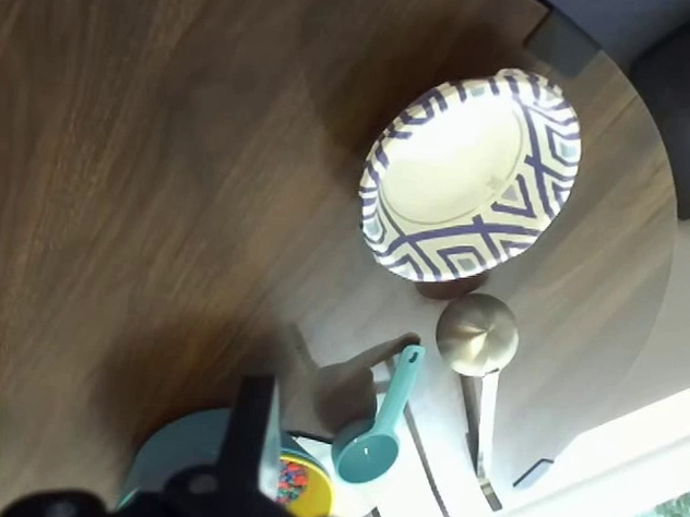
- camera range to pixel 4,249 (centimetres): 47.4
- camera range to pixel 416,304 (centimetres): 62.7
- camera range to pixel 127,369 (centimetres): 57.4
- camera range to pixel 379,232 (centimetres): 50.9
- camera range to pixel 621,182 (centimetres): 60.3
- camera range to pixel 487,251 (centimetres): 54.3
